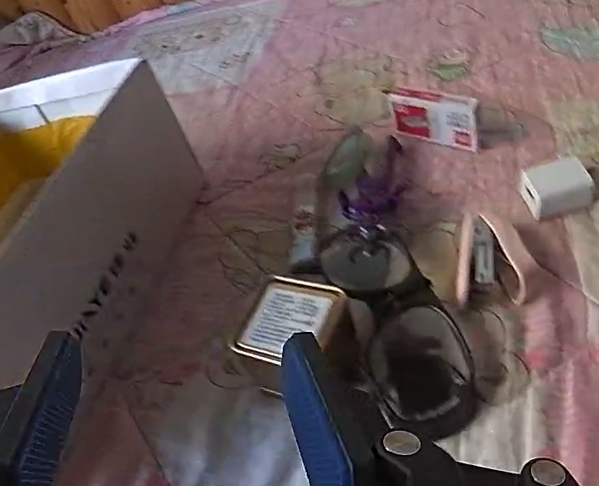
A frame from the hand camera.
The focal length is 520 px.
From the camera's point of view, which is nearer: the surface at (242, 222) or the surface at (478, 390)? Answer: surface at (478, 390)
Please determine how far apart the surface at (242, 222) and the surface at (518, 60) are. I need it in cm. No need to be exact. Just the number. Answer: 29
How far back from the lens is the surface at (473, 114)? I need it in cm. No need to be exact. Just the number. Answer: 33
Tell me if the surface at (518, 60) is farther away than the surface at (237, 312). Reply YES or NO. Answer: YES
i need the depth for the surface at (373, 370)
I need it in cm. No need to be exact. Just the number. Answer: 26
